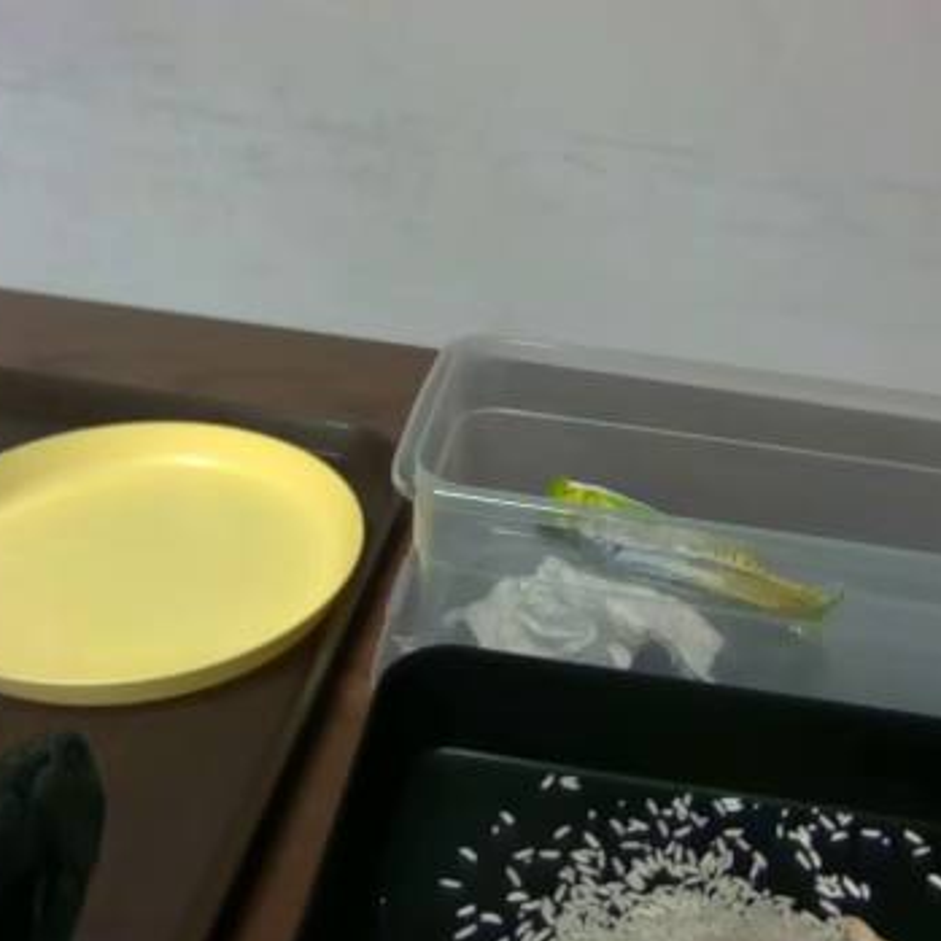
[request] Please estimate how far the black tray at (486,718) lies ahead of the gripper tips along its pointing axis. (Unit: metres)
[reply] ~0.171 metres
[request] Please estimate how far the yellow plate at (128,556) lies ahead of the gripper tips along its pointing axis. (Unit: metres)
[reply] ~0.257 metres
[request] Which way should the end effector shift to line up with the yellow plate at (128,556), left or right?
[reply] left
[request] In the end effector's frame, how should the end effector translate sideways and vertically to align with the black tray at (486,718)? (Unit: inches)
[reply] left by 0.4 inches and down by 5.1 inches
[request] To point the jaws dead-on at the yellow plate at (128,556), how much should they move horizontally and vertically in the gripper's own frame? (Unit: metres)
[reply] left by 0.168 metres and down by 0.115 metres
